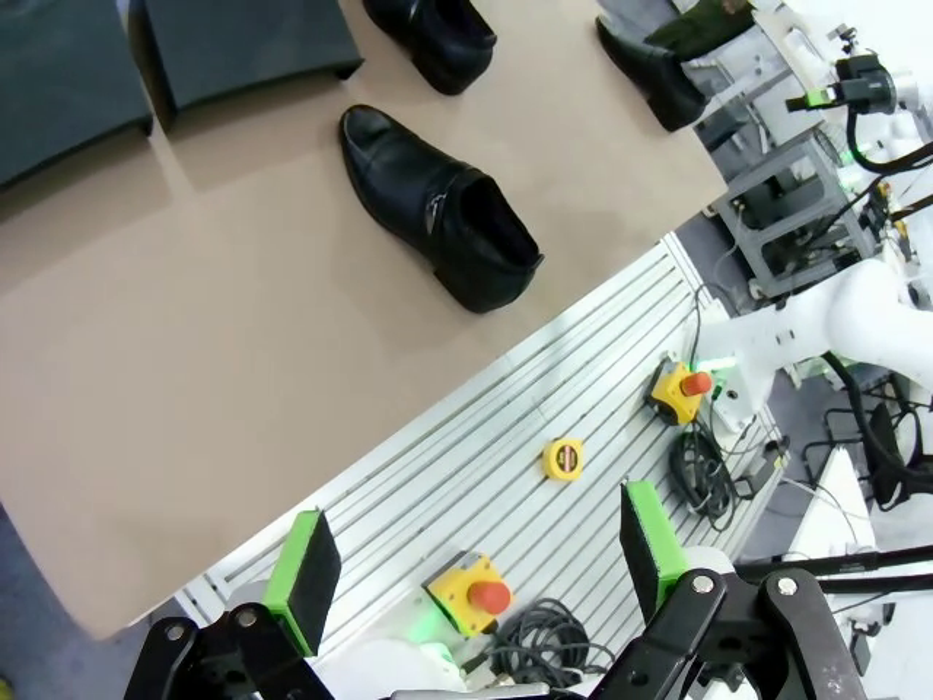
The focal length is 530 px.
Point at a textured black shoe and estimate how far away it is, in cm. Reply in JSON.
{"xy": [448, 210], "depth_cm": 49.3}
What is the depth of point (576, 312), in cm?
83.3
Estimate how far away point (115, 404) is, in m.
0.376
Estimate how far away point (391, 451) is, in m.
0.637
